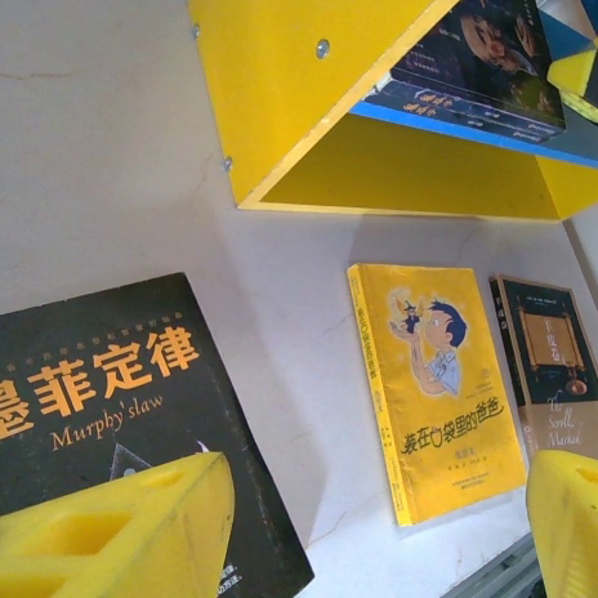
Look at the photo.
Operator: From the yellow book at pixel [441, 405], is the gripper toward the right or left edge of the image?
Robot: left
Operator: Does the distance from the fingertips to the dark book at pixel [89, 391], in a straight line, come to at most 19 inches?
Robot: yes
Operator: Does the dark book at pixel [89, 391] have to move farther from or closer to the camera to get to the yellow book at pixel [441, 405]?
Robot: farther
